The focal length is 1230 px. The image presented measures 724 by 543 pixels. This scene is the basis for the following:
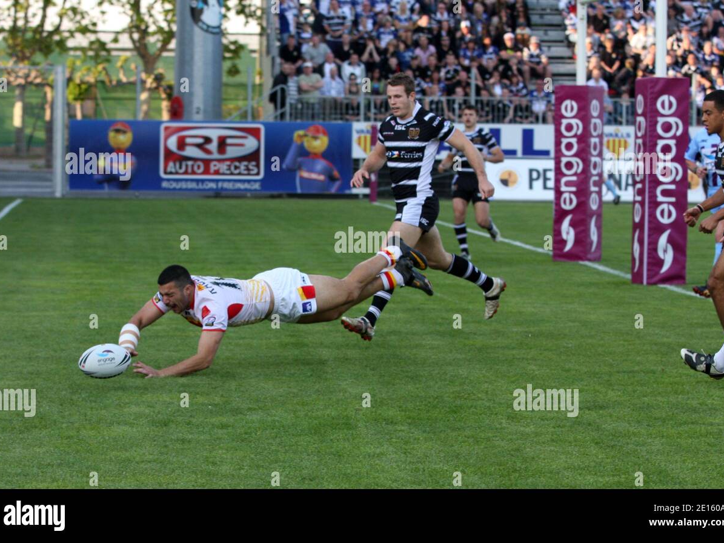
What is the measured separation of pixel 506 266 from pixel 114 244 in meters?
6.41

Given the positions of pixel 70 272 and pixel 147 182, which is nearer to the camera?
pixel 70 272

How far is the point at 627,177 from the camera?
33.0m

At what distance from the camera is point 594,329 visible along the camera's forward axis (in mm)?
11249

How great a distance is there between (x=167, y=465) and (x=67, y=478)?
528 millimetres

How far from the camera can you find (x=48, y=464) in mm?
6339

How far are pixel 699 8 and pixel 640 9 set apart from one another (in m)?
23.9

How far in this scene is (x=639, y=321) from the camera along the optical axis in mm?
11645

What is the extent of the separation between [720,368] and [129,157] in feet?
83.0

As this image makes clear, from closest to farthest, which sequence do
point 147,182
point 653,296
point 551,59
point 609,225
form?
1. point 653,296
2. point 609,225
3. point 147,182
4. point 551,59

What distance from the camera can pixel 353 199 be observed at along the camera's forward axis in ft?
108

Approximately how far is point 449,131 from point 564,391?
3310 mm

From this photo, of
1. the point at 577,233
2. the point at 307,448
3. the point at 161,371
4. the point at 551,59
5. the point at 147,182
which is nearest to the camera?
the point at 307,448

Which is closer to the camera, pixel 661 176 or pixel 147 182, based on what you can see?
pixel 661 176

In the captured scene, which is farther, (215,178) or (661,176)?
(215,178)

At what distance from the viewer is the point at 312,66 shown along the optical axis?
33.6m

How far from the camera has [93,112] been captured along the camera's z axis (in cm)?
3513

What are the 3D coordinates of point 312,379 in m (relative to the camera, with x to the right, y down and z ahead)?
(-0.35, 0.77, 8.77)

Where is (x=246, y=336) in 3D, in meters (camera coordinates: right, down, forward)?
(-1.01, 0.57, 10.76)

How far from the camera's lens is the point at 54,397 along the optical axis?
26.3 ft

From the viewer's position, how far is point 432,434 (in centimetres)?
707

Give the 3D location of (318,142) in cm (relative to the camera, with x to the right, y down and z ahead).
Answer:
(-116, -344, 3266)

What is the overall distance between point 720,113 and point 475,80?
24.6 m
